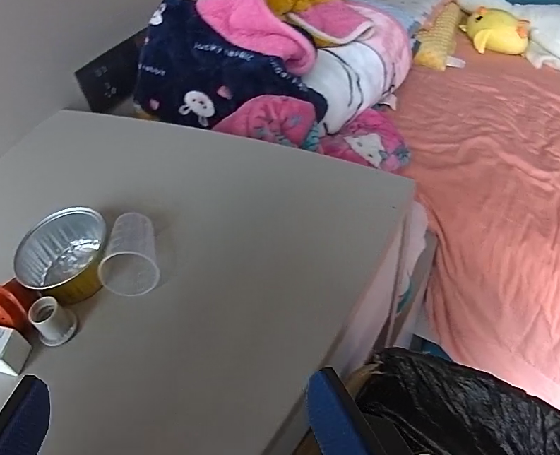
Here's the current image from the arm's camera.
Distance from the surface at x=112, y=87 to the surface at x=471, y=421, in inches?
25.5

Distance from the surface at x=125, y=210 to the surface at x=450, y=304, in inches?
25.6

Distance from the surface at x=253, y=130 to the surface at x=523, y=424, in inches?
16.0

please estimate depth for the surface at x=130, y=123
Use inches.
19.1

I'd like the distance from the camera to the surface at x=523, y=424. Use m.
0.292

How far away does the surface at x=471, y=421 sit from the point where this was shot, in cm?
31.5

